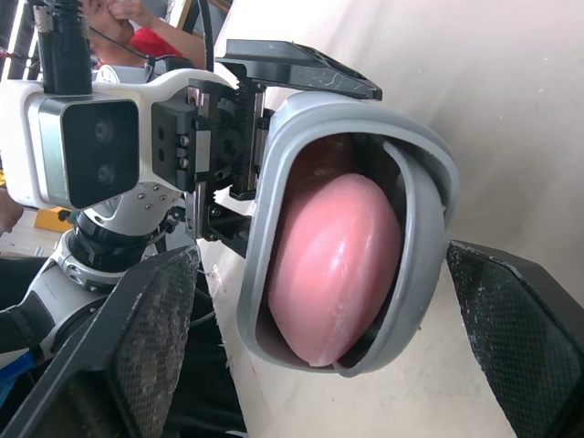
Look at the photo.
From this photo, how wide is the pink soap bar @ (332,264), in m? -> 0.024 metres
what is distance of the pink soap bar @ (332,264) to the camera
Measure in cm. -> 6.6 centimetres
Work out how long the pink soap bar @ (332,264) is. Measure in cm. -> 4.0 centimetres
